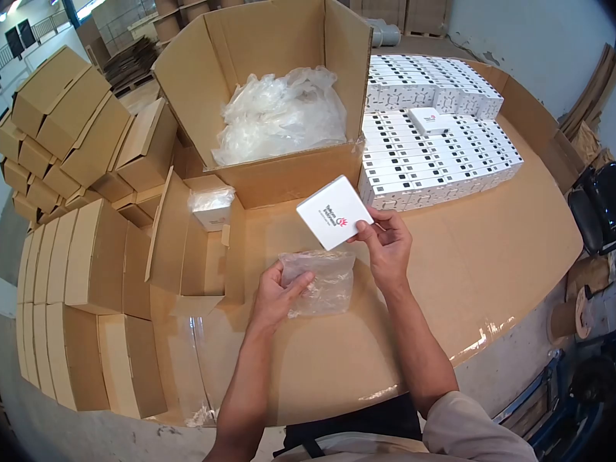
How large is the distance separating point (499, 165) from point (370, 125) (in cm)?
37.2

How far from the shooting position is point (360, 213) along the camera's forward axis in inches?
13.45

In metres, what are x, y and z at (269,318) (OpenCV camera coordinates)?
(-0.059, 0.138, 0.351)

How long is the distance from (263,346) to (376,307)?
0.22 metres

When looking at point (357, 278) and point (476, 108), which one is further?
point (476, 108)

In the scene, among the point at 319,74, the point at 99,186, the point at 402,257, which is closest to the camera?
the point at 402,257

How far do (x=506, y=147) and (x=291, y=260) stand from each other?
680mm

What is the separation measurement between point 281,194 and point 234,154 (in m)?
0.13

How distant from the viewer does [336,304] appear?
1.317 feet

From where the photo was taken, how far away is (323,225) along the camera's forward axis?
350mm

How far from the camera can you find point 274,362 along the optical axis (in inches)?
14.88

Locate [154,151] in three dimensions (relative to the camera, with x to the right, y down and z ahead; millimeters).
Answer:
(-331, -167, 410)

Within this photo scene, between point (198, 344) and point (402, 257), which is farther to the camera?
point (198, 344)

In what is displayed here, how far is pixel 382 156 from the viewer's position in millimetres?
467

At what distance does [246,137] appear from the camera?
1.518ft

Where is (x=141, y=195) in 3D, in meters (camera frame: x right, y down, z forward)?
(-0.381, -0.075, 0.441)

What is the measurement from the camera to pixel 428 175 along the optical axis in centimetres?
44.6

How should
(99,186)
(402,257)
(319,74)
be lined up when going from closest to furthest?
1. (402,257)
2. (99,186)
3. (319,74)

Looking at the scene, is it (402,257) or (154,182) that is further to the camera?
(154,182)

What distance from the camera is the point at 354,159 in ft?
1.43

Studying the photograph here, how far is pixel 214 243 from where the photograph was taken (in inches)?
19.28

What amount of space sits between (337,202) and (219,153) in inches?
9.97

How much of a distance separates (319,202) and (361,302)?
22.1cm
